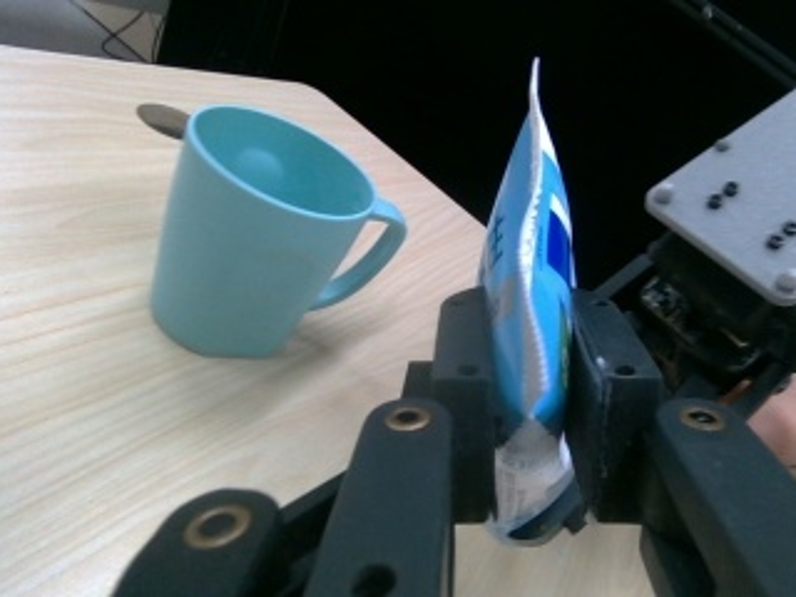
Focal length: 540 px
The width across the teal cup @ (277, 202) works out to 11.1 cm.
